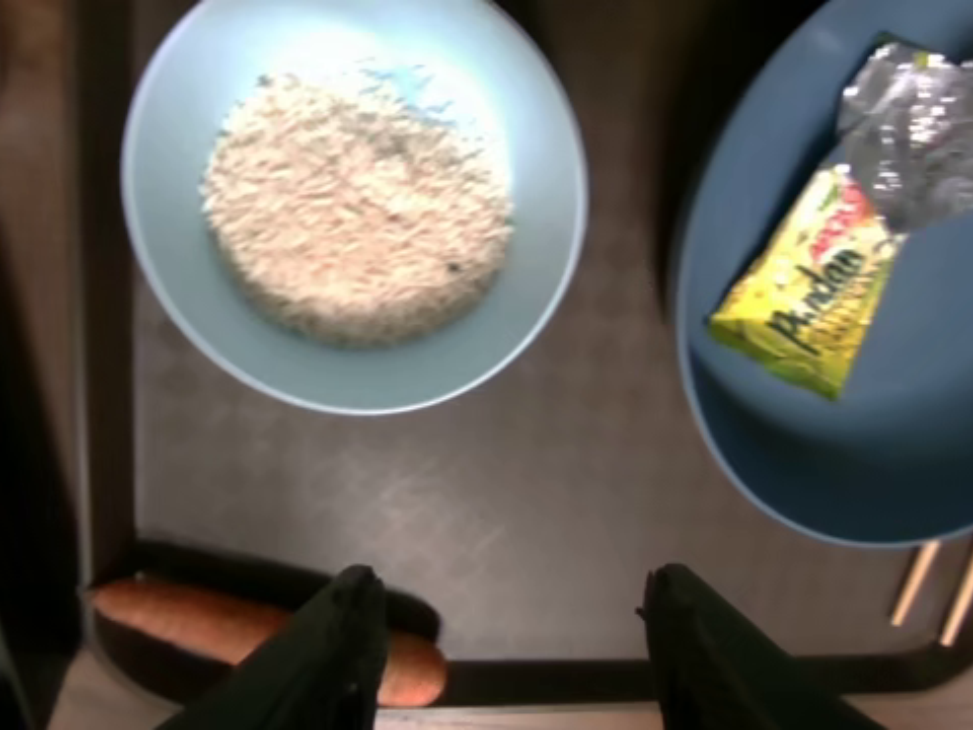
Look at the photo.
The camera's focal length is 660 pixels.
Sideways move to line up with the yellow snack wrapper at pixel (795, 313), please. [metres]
right: 0.109
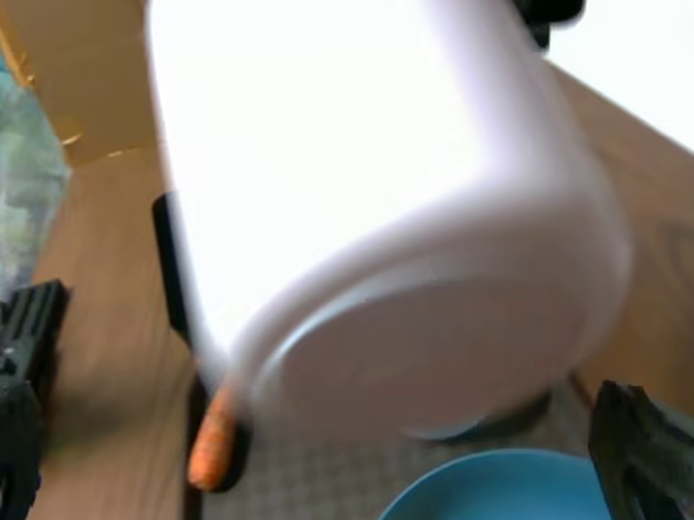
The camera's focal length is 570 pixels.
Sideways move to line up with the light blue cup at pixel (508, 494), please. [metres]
right: 0.126
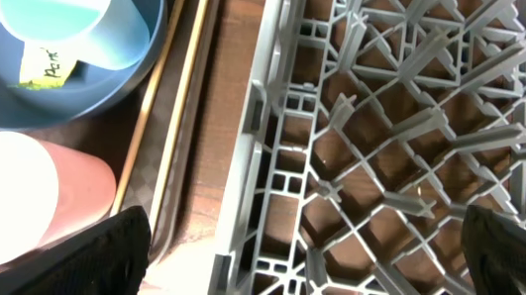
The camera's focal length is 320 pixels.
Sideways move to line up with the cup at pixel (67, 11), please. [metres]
left: 0.190
